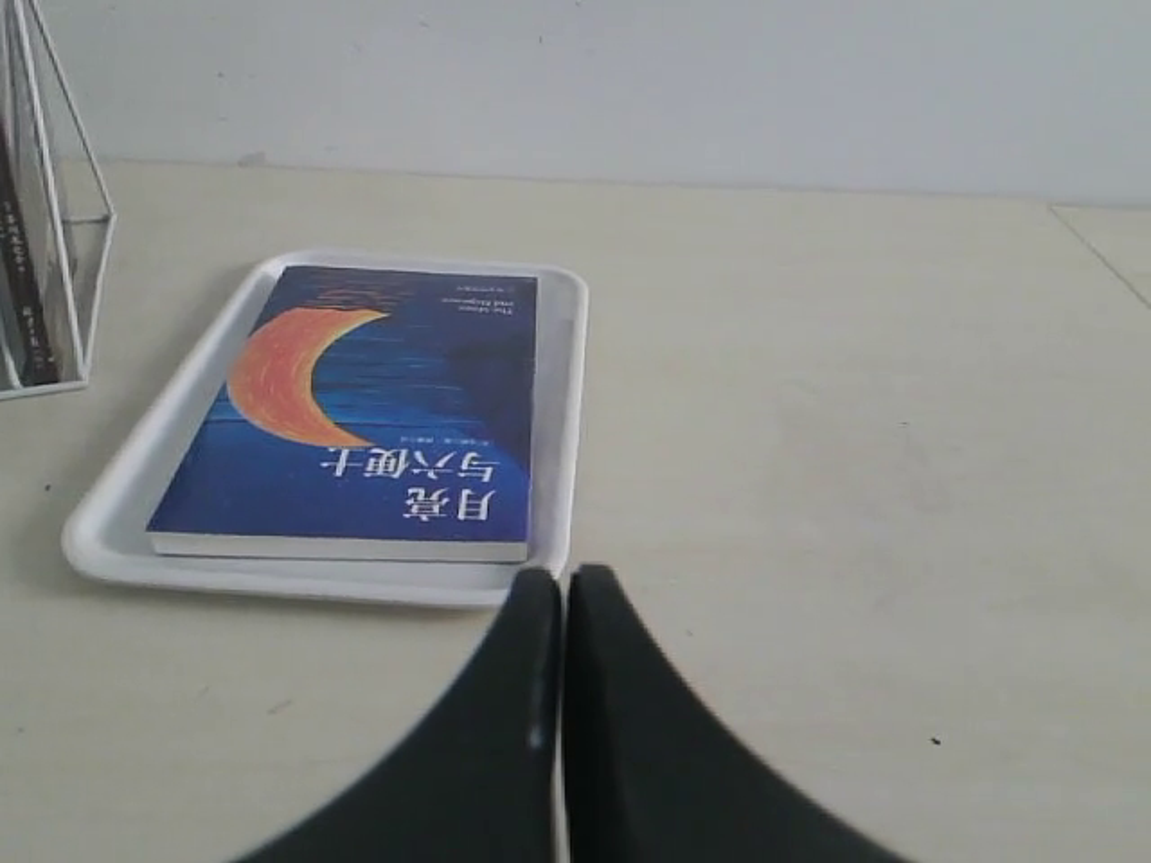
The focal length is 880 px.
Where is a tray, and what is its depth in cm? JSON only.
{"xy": [105, 540], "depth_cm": 35.1}
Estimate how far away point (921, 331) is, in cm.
51.1
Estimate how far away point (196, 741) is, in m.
0.288
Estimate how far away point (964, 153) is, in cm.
64.9
